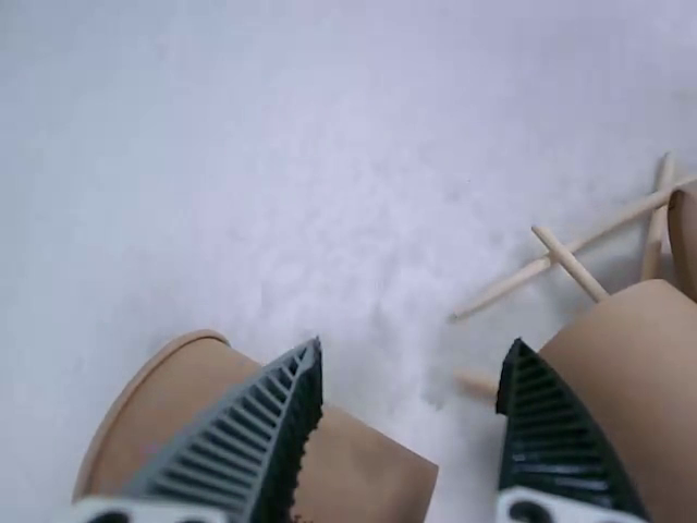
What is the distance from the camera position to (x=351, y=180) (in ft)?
0.689

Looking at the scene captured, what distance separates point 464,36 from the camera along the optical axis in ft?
0.751

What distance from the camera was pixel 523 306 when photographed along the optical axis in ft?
0.590

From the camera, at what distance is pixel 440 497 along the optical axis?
161 mm

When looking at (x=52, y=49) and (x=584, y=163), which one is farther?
(x=52, y=49)

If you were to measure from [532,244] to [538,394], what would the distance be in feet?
0.308

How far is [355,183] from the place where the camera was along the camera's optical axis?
20.9 centimetres

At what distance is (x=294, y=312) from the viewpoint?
0.628 ft

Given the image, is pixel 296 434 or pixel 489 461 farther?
pixel 489 461

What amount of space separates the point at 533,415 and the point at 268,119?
175 mm

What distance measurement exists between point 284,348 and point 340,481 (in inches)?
2.91

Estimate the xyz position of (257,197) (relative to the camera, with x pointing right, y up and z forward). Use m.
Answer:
(-0.035, 0.025, 0.214)

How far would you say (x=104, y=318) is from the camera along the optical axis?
0.204 metres

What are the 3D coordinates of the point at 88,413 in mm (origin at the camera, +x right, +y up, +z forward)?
(-95, -60, 190)

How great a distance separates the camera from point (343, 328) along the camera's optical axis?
0.186m

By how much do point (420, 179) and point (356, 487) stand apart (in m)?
0.127

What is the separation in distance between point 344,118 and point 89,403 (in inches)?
6.19

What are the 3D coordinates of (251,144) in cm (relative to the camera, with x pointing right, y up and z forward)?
(-3.9, 5.0, 22.5)

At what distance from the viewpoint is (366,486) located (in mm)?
118

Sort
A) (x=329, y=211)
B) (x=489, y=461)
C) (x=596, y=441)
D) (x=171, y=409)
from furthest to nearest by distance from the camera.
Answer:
(x=329, y=211), (x=489, y=461), (x=171, y=409), (x=596, y=441)

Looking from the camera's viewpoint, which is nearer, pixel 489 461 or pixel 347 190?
pixel 489 461

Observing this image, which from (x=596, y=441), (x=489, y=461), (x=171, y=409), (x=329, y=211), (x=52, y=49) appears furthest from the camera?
(x=52, y=49)

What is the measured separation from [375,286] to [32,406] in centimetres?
14.2
